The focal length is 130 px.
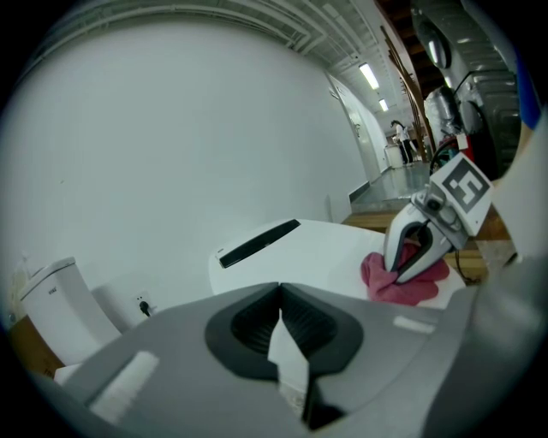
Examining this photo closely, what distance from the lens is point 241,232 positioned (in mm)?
589

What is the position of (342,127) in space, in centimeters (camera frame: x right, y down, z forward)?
(84.3, -118.3, 136.7)

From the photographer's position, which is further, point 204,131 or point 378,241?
point 204,131

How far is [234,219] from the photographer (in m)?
0.573

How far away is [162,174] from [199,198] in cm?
18.7

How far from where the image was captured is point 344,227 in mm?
376

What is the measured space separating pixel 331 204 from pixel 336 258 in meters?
0.878

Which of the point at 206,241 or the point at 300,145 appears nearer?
the point at 206,241

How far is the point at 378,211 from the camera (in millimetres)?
1019

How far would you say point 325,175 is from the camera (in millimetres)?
1017

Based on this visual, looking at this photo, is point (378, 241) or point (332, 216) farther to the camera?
point (332, 216)

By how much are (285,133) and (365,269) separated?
907mm

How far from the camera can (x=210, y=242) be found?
50.7cm

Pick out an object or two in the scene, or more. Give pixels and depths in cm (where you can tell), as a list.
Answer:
- lid (309, 245): 33.1 cm
- cloth (402, 283)

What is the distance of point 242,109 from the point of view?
0.610 meters

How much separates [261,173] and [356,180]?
1.327 metres

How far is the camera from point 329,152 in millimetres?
1087

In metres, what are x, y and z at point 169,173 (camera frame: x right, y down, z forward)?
(-0.436, -0.182, 0.418)
